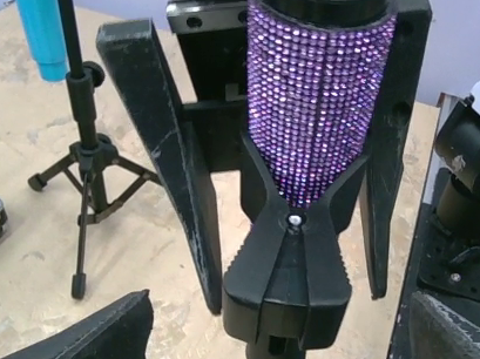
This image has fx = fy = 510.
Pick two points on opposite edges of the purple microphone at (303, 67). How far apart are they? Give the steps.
Real size ≈ 4.0 cm
Edges: (247, 63), (383, 73)
Size in the image = √((383 - 247)² + (73 - 63)²) = 136 px
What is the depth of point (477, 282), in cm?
50.6
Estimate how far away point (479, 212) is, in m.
0.513
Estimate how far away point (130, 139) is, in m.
0.608
